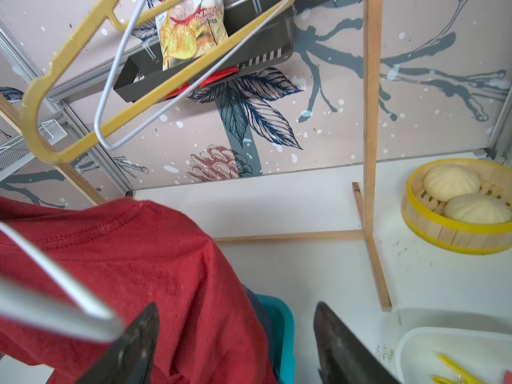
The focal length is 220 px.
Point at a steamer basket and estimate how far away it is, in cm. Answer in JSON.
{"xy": [464, 237], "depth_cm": 34.8}
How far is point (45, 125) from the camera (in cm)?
67.1
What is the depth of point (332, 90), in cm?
54.6
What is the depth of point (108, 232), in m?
0.195
